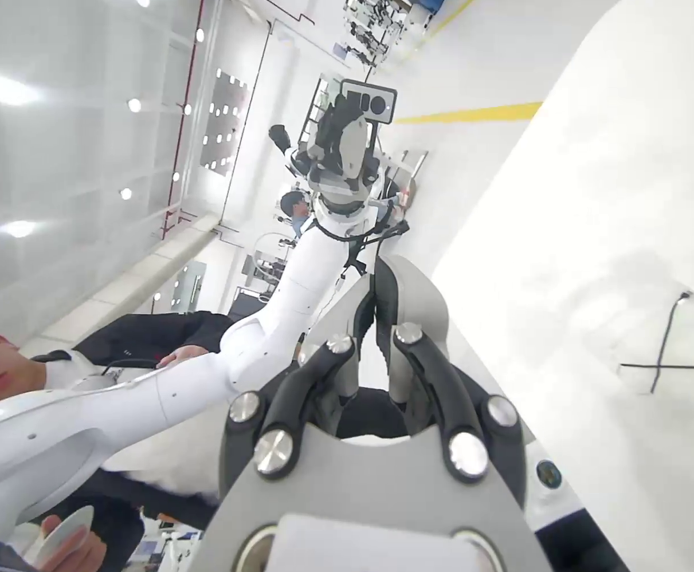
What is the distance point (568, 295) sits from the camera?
297 mm

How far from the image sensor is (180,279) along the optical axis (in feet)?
25.432

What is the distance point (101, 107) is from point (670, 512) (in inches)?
280.94

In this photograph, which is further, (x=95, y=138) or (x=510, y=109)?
(x=95, y=138)

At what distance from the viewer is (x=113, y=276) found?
20.372ft

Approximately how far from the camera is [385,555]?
0.156 feet

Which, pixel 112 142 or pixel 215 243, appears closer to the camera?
pixel 112 142

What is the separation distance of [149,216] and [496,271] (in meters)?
8.230

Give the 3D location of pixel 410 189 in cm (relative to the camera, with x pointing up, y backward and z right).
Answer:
(95.6, -241.2, 63.9)

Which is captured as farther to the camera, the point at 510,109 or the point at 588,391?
the point at 510,109

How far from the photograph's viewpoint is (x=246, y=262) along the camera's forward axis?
788.7cm

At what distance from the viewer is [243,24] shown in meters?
6.246

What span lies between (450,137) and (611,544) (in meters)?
2.569

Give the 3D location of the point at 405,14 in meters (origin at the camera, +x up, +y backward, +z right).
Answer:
(4.615, -3.972, 0.999)

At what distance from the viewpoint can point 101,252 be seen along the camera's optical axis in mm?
5748

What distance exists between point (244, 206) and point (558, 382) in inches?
338.26

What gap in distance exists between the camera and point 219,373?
44.4 centimetres
